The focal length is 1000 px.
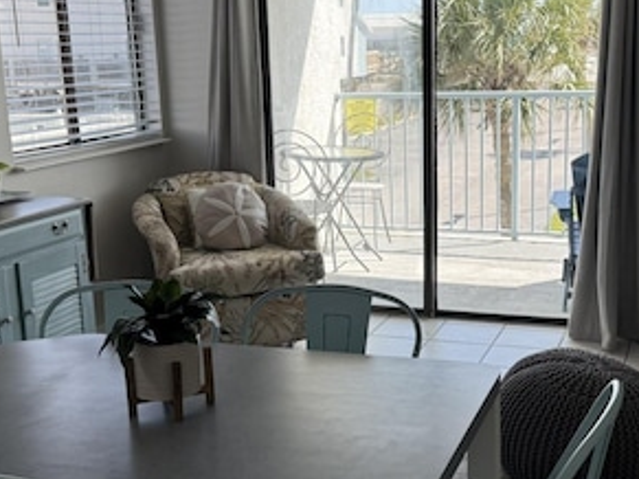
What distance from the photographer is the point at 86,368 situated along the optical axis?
2104mm

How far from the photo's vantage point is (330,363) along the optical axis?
2102 mm

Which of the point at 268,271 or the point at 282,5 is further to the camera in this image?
the point at 282,5

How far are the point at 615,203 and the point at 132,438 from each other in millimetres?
3204

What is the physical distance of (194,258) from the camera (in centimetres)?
450

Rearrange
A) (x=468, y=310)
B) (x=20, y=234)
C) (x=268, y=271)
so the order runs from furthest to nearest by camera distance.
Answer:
(x=468, y=310) > (x=268, y=271) > (x=20, y=234)

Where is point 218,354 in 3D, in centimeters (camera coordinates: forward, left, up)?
(219, 22, -25)

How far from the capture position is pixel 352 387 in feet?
6.38

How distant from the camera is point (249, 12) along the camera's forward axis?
5116 millimetres

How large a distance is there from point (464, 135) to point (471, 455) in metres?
3.98

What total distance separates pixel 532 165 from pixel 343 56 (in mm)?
1315

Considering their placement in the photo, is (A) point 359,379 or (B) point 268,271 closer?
(A) point 359,379

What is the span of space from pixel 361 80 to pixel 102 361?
365cm

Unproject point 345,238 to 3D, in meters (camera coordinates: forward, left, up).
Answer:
(6.03, -0.16, 0.01)

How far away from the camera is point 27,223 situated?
3.63 meters

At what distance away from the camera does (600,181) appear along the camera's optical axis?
4458 millimetres

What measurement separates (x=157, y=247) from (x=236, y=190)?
0.54 meters

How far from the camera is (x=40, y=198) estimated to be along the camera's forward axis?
3977 mm

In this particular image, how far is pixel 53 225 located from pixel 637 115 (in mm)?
2516

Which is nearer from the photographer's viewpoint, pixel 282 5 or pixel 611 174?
pixel 611 174

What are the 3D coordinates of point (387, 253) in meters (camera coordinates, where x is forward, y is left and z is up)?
(5.94, -0.41, -0.09)

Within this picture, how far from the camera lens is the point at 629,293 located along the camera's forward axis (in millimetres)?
4563

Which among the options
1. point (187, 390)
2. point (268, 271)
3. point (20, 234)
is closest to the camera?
point (187, 390)
